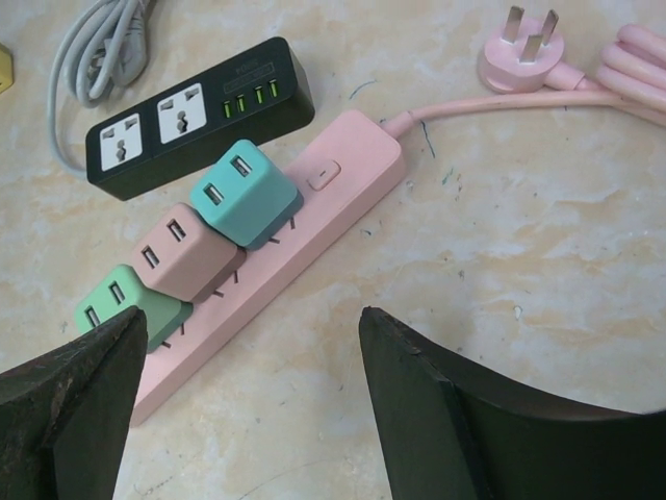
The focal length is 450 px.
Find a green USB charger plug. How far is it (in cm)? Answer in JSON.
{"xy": [247, 198], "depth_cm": 20.5}
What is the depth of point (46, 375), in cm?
8.7
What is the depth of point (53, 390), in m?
0.082
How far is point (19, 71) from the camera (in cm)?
43.3
